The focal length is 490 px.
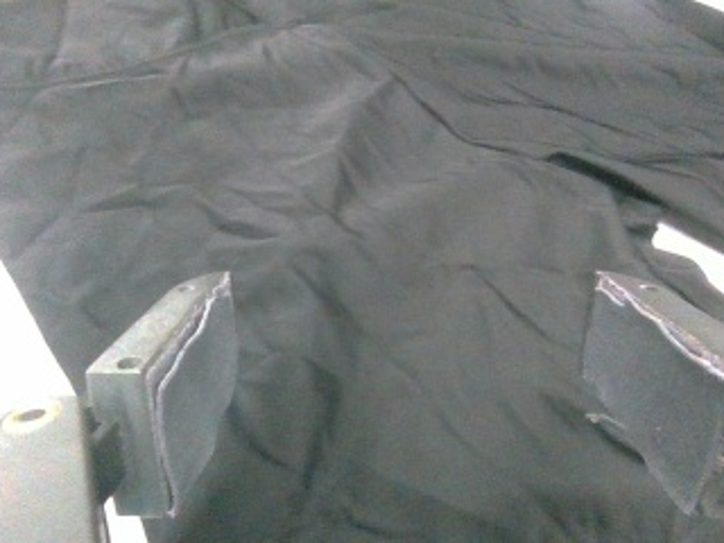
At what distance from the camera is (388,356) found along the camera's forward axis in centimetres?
15.7

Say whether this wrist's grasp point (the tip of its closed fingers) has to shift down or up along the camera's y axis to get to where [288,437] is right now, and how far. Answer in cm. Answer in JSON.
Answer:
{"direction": "down", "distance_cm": 4.0}

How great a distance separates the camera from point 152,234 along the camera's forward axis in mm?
164

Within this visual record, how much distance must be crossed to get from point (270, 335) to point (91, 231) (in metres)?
0.069

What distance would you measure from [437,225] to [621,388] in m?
0.111

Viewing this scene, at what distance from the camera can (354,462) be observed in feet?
0.454

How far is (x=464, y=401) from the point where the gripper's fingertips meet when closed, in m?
0.057

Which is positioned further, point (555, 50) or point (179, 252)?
point (555, 50)

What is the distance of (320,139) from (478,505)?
0.143m

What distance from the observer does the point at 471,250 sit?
184 millimetres

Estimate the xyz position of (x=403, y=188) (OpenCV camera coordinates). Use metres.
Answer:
(0.016, -0.032, 0.193)

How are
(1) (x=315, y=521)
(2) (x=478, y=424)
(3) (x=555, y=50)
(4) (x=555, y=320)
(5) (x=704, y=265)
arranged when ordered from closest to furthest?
(1) (x=315, y=521), (2) (x=478, y=424), (4) (x=555, y=320), (5) (x=704, y=265), (3) (x=555, y=50)

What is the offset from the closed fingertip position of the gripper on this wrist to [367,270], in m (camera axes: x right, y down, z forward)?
(-0.007, -0.008, 0.058)

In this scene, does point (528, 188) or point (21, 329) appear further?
point (528, 188)

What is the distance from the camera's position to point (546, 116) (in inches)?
9.10

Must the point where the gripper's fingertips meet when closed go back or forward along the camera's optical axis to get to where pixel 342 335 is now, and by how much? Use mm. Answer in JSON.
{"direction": "forward", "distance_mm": 44}

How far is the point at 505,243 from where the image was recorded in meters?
0.188

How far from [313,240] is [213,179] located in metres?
0.044

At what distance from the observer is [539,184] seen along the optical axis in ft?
0.682

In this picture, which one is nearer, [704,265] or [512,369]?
[512,369]

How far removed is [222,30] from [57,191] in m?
0.107

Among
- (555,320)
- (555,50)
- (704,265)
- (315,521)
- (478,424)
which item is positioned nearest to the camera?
(315,521)

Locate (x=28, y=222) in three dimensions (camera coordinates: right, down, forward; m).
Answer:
(-0.108, -0.016, 0.158)

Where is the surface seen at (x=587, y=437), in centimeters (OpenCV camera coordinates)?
(7.1, 5.2, 15.4)

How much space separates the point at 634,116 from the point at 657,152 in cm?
2.5

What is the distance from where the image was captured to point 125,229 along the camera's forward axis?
6.40 inches

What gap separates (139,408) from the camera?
2.53 inches
